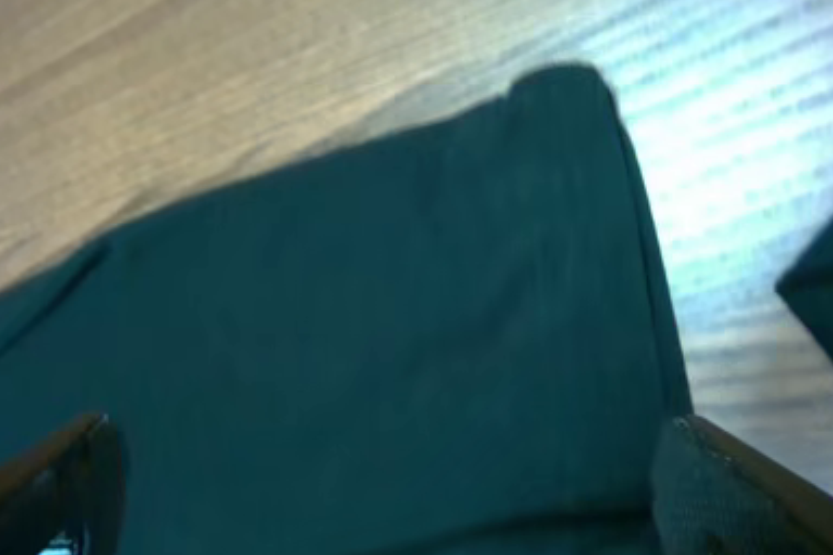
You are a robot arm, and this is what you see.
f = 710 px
[request] Determine whether the black garment at (367, 341) is within 100 millimeters of the end-effector fingertips. Write 1 for yes and 0 for no.
[reply] 0
